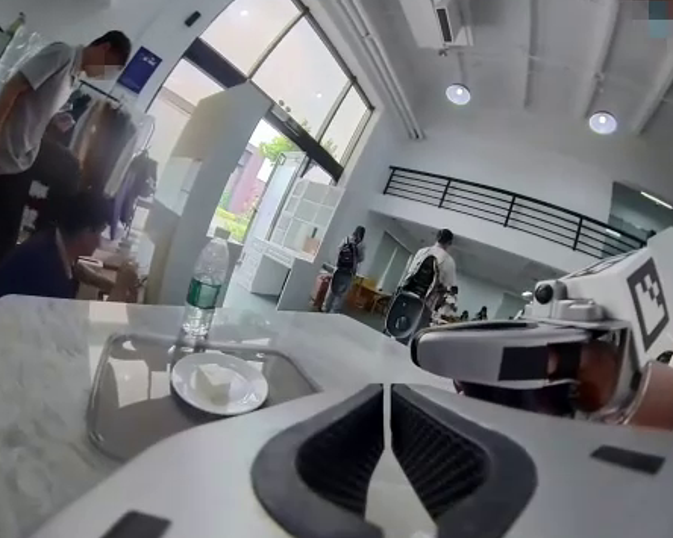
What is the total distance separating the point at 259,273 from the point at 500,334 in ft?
10.864

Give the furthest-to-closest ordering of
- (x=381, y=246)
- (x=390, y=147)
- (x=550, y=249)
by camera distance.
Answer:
(x=381, y=246) > (x=390, y=147) > (x=550, y=249)

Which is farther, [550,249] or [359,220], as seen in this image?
[359,220]

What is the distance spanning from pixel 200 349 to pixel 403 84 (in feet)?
20.304

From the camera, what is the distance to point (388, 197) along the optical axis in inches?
201.41

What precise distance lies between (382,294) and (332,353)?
18.154 ft

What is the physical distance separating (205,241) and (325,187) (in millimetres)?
2101

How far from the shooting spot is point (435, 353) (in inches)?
4.85

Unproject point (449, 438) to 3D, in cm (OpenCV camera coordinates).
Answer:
(3.6, 5.9, 6.1)

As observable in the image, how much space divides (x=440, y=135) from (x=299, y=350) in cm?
621.2

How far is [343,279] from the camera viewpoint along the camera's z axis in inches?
131.18

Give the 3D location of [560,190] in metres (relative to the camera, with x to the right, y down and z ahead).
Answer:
(4.560, -1.699, 3.203)

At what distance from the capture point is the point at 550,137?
3358 mm

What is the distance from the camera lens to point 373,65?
11.922ft

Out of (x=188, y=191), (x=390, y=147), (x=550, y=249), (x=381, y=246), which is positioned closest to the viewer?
(x=188, y=191)

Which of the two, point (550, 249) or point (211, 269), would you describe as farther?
point (550, 249)

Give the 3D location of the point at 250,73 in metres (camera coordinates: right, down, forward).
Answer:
(-1.361, -2.782, 2.696)

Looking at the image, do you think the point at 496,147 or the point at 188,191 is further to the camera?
the point at 496,147

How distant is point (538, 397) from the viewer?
0.334 ft

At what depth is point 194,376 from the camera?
34.6 cm

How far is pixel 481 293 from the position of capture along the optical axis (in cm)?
581.6

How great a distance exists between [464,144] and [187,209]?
5682 mm

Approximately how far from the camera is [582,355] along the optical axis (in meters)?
0.086
